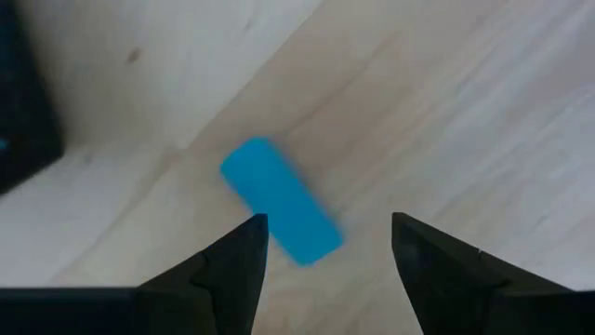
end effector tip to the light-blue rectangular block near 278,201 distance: 2.0 cm
